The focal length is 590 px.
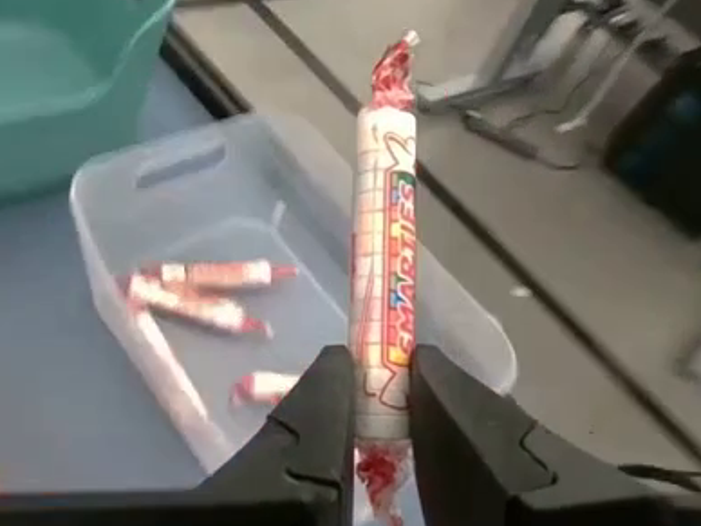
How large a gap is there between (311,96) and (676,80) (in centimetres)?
128.7

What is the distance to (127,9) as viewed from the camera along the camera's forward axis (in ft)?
1.132

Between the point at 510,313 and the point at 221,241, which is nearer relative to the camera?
the point at 221,241

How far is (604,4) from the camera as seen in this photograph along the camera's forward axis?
2507mm

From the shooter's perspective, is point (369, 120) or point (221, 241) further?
point (221, 241)

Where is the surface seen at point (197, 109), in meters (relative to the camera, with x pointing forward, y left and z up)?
(0.428, 0.112, 0.112)

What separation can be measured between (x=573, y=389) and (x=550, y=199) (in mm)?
763

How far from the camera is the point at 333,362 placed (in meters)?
0.097

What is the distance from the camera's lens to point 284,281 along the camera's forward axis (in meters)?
0.354

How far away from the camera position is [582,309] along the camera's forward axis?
1815mm

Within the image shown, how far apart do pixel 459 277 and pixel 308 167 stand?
1.409 metres

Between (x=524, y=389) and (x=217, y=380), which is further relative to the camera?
(x=524, y=389)

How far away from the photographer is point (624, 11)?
8.108ft

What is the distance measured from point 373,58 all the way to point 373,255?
2.262 metres

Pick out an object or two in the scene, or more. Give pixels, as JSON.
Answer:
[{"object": "clear bin", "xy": [179, 187]}]

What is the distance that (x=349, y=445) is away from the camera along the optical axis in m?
0.076

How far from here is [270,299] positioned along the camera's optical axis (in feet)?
1.123

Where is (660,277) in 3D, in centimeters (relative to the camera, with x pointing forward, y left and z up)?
(204.8, -106.6, -5.1)
